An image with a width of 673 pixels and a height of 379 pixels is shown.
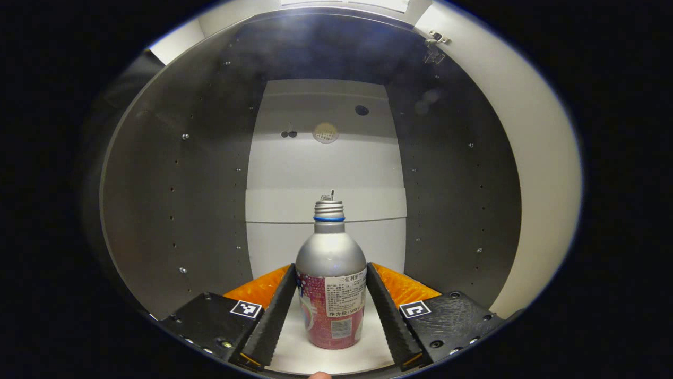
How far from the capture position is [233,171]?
0.259m

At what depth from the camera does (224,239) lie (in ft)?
0.702

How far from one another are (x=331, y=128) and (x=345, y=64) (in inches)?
8.33

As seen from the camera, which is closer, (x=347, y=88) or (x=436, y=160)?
(x=436, y=160)

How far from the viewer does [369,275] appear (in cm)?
12.2

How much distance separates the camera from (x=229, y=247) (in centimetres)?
22.5

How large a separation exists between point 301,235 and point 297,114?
0.992 ft

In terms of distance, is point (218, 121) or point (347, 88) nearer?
point (218, 121)

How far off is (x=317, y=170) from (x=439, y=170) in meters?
0.228

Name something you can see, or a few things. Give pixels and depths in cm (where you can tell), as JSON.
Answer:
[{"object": "upright bottle", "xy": [330, 285], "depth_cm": 10.2}, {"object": "cabinet", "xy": [179, 200]}]

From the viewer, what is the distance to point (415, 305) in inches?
2.57

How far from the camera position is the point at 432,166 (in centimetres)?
25.5

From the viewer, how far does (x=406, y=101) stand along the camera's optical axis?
0.308 metres

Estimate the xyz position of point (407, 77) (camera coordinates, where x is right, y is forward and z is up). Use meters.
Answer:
(0.158, 0.273, 0.281)

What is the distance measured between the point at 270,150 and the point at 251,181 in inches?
3.34

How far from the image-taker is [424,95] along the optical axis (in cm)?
23.8

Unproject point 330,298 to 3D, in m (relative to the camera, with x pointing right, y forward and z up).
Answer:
(-0.004, 0.101, -0.091)

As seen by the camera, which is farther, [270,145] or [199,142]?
[270,145]
